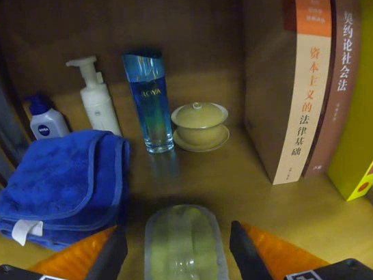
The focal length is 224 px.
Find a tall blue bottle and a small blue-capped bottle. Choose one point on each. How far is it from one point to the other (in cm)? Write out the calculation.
Tall blue bottle: at (151, 102), depth ≈ 30.5 cm
Small blue-capped bottle: at (45, 121), depth ≈ 33.0 cm
Gap in the image plane ≈ 18.4 cm
Depth gap = 33.0 - 30.5 = 2.5 cm
Distance = sqrt(gap in the image plane^2 + depth gap^2) = sqrt(18.4^2 + 2.5^2) = 18.6 cm
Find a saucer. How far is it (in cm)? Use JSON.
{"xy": [202, 146], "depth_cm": 33.9}
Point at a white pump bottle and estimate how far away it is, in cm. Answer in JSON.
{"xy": [97, 99], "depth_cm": 32.0}
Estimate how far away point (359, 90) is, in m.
0.18
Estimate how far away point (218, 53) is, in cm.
32.3
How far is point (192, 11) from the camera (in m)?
0.28
